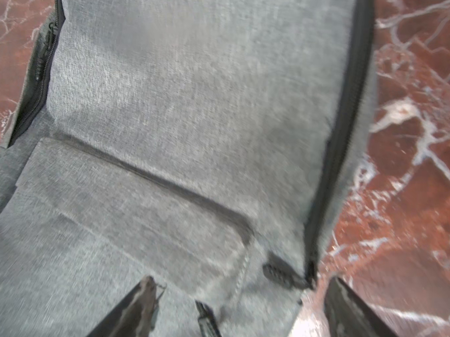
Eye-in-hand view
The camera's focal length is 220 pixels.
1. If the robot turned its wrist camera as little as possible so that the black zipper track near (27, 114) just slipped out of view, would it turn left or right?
right
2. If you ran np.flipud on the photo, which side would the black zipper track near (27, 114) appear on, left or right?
left
